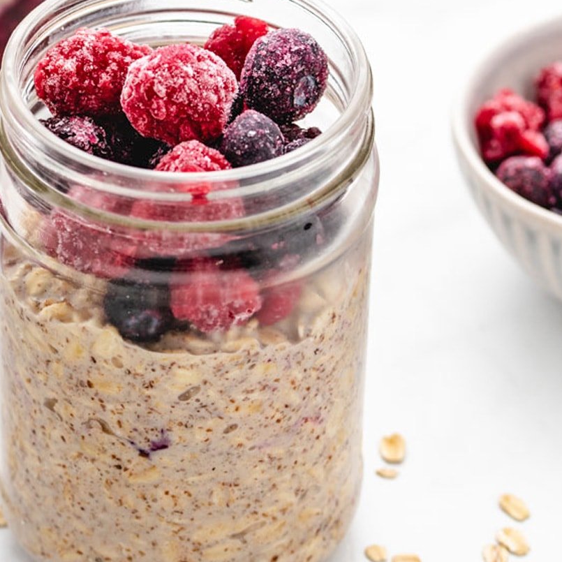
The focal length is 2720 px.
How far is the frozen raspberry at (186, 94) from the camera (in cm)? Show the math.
Edges: (120, 94), (237, 94)
Actual size ≈ 2.2 cm
Apparent size = 237 − 120 = 117 px
Depth = focal length × actual size / apparent size = 2720 × 2.2 / 117 = 51.1 cm
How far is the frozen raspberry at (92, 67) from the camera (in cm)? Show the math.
Edges: (45, 53), (149, 53)
Actual size ≈ 2.0 cm
Apparent size = 149 − 45 = 104 px
Depth = focal length × actual size / apparent size = 2720 × 2.0 / 104 = 52.3 cm
